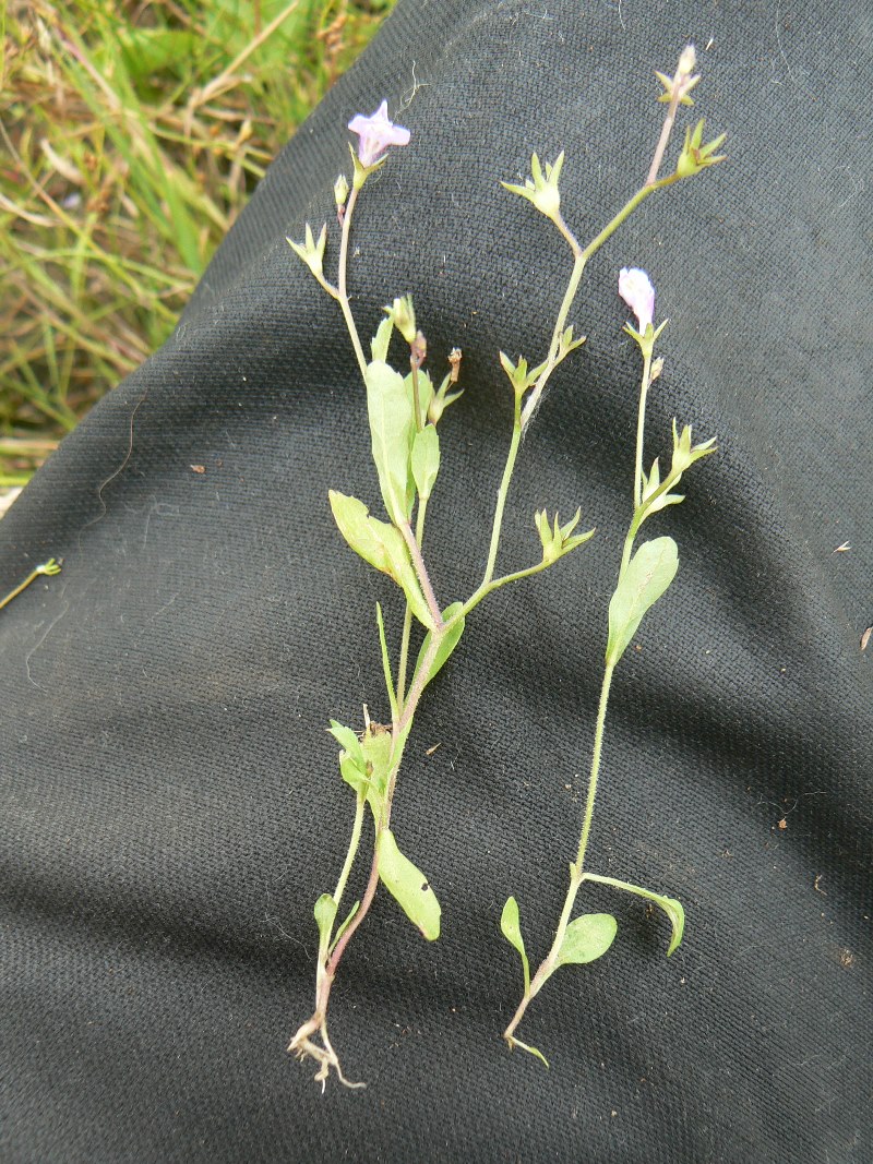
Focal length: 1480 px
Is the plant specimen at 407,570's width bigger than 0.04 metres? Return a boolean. true
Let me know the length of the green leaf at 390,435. 0.032 metres
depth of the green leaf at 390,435 0.286 metres
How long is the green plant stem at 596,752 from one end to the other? 0.140 metres
